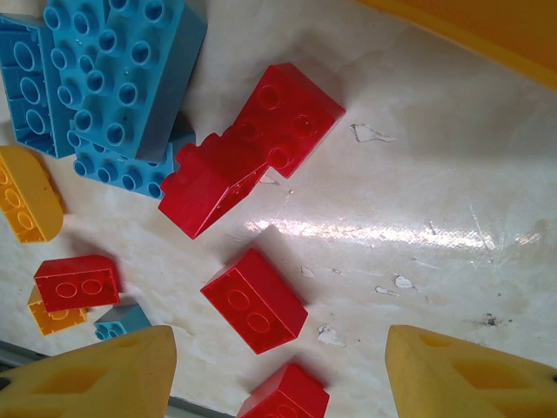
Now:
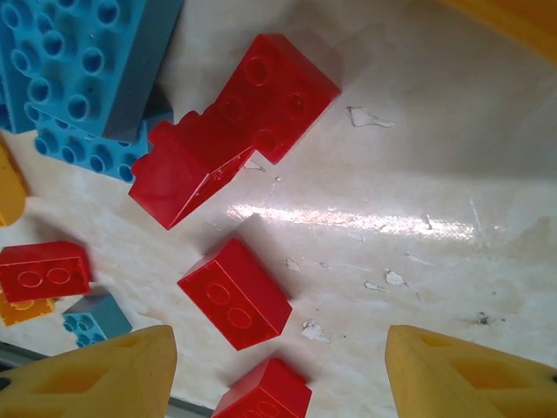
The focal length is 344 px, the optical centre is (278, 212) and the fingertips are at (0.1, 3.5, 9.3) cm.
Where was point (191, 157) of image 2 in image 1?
[212, 174]
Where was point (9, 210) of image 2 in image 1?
[48, 227]
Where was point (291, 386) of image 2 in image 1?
[309, 390]
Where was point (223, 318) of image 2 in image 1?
[243, 323]
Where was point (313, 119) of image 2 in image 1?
[320, 137]
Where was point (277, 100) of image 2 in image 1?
[287, 121]
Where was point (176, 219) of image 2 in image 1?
[199, 229]
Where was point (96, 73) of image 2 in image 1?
[130, 104]
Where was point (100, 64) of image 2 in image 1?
[134, 97]
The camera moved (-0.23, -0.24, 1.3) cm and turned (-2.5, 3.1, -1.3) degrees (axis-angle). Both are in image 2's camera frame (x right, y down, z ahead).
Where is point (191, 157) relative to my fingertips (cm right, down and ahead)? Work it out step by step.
Match in image 1: (212, 174)
Lens distortion: small
Corrected for the turn = (212, 174) rotated by (2.5, -3.1, 1.3) degrees = (193, 156)
Parallax in x = 193 - 191 = 2 px, too small to triangulate
Estimated depth ≈ 10.3 cm
Right of the camera = (x - centre x) · depth / focal length = (191 - 278) · 10.3 / 344 = -2.6 cm
Down from the camera = (y - centre y) · depth / focal length = (157 - 212) · 10.3 / 344 = -1.6 cm
Offset = (right, down, depth) - fingertips = (-2.6, -1.6, 10.3) - (0.1, 3.5, 9.3) = (-2.7, -5.1, 1.0) cm
Would the fingertips close on that exact spot? no
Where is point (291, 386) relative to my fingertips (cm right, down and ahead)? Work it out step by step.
Match in image 1: (309, 390)
Lens distortion: small
Corrected for the turn = (309, 390) rotated by (2.5, -3.1, 1.3) degrees = (286, 371)
Parallax in y = 371 - 386 = -15 px
Pixels from centre = 371 - 212 = 159 px
Depth = (focal length · move down - pixels from centre · move ahead) / parallax = (344 · (-0.24) - 159 · 1.3) / (-15) = (-82.56 - 206.7) / (-15) = -289.26 / (-15) = 19.3 cm
Right of the camera = (x - centre x) · depth / focal length = (291 - 278) · 19.3 / 344 = 0.7 cm
Down from the camera = (y - centre y) · depth / focal length = (386 - 212) · 19.3 / 344 = 9.8 cm
Offset = (right, down, depth) - fingertips = (0.7, 9.8, 19.3) - (0.1, 3.5, 9.3) = (0.6, 6.3, 10.0) cm
Would the fingertips close on that exact spot? no
